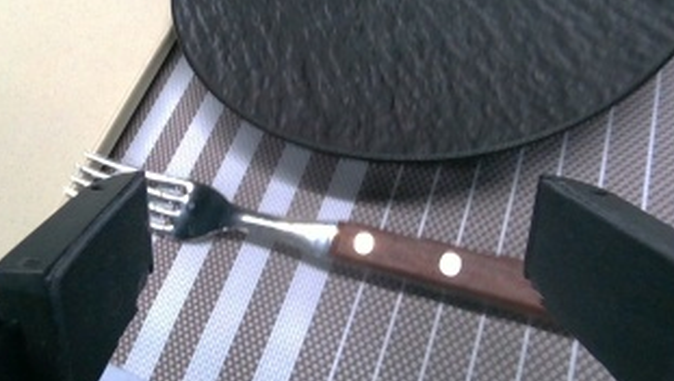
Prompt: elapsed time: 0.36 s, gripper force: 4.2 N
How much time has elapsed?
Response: The elapsed time is 0.36 s.

Prompt: i need the depth for the striped placemat at 441,340
In meters, please. Roughly is fine.
Response: 0.16m.

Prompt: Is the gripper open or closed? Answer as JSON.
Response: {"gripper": "open"}

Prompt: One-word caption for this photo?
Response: Fork

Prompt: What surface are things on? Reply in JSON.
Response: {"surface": "striped woven placemat"}

Prompt: Report the point-to-point distance between the striped placemat at 441,340 and the fork at 323,239. In meters, please. Roughly is fine.
Response: 0.05m.

Prompt: the depth at the fork at 323,239 (meters)? Roughly is fine.
Response: 0.16m.

